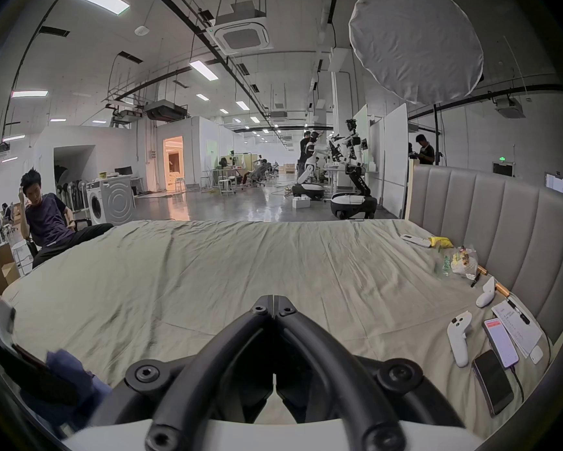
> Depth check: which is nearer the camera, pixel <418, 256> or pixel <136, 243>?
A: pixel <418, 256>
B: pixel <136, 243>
A
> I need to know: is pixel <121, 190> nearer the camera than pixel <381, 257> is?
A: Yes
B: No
B
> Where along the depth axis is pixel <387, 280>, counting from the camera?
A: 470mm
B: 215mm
A
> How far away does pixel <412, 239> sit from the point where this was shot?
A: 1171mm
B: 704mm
B
